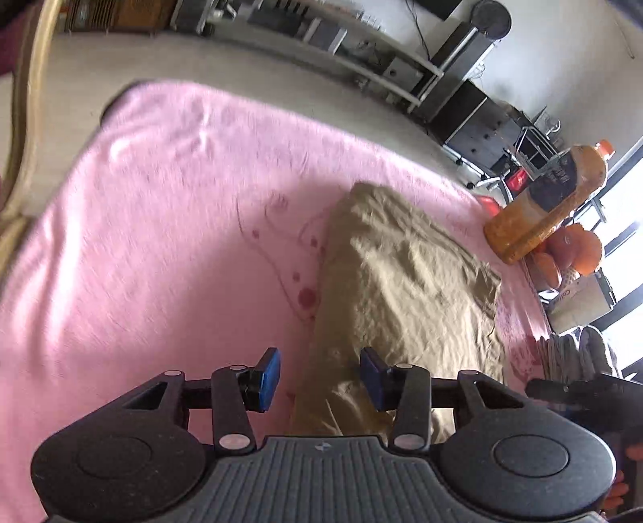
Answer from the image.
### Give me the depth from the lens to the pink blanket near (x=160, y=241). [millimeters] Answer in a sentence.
The z-distance from the camera to the pink blanket near (x=160, y=241) is 192 millimeters.

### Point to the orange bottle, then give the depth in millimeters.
(x=550, y=201), 354 millimeters

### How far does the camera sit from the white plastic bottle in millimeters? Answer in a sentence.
I'd need a view that shows the white plastic bottle, and this one doesn't.

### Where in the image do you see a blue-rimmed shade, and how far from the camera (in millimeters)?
I can't find the blue-rimmed shade in this picture.

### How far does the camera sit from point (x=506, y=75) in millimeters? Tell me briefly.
The range from the camera to point (x=506, y=75) is 1714 millimeters.

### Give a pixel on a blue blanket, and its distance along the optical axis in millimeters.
I can't answer that: there isn't a blue blanket in the photo.

